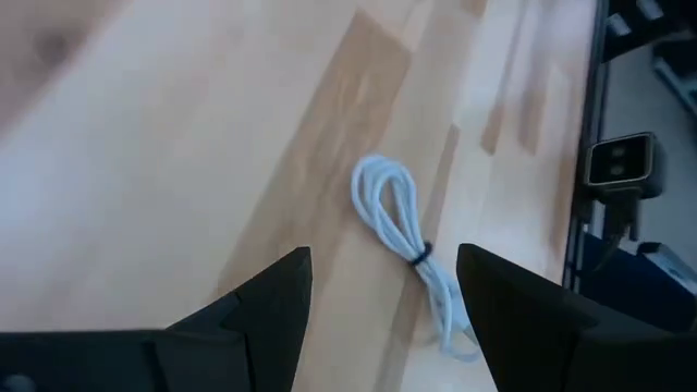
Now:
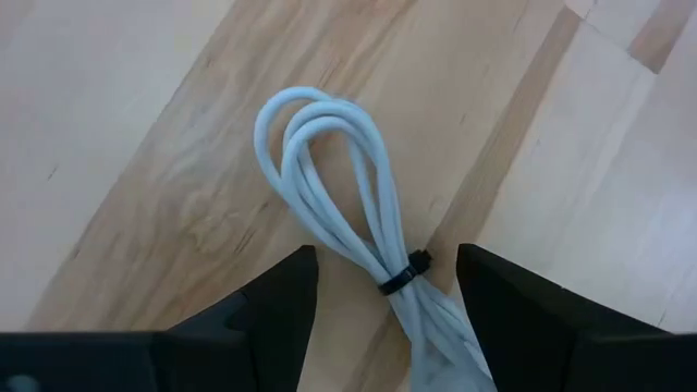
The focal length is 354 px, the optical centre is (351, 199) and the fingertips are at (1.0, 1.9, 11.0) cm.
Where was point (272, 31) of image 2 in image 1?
[321, 138]
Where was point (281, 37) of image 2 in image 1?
[324, 145]
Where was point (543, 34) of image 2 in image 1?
[445, 138]
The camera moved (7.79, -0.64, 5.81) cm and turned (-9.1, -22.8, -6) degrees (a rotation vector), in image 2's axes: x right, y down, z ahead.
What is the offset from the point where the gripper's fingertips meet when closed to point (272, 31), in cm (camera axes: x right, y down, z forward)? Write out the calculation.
Same point in image 1: (321, 138)
Lens distortion: small
Corrected for the turn = (321, 138) rotated by (9.1, 22.8, 6) degrees = (478, 77)
Parallax in x = 478 − 272 = 206 px
Pixels from centre = 478 − 351 = 127 px
Depth = (focal length × move right − pixels from centre × move ahead) ÷ parallax = (354 × 7.79 − 127 × 5.81) ÷ 206 = (2757.66 − 737.87) ÷ 206 = 2019.79 ÷ 206 = 9.8 cm
Right of the camera = (x − centre x) × depth ÷ focal length = (272 − 351) × 9.8 ÷ 354 = -2.2 cm
Down from the camera = (y − centre y) × depth ÷ focal length = (31 − 199) × 9.8 ÷ 354 = -4.7 cm
Offset = (right, down, depth) − fingertips = (-2.2, -4.7, 9.8) − (1.0, 1.9, 11.0) = (-3.2, -6.6, -1.2) cm
Would closing now pinch that exact spot? no
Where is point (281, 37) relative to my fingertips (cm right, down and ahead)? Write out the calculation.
Same point in image 1: (324, 145)
Lens distortion: small
Corrected for the turn = (324, 145) rotated by (9.1, 22.8, 6) degrees = (481, 85)
Parallax in x = 481 − 281 = 200 px
Pixels from centre = 481 − 351 = 130 px
Depth = (focal length × move right − pixels from centre × move ahead) ÷ parallax = (354 × 7.79 − 130 × 5.81) ÷ 200 = (2757.66 − 755.3) ÷ 200 = 2002.36 ÷ 200 = 10.0 cm
Right of the camera = (x − centre x) × depth ÷ focal length = (281 − 351) × 10.0 ÷ 354 = -2.0 cm
Down from the camera = (y − centre y) × depth ÷ focal length = (37 − 199) × 10.0 ÷ 354 = -4.6 cm
Offset = (right, down, depth) − fingertips = (-2.0, -4.6, 10.0) − (1.0, 1.9, 11.0) = (-3.0, -6.5, -1.0) cm
Would closing now pinch that exact spot? no
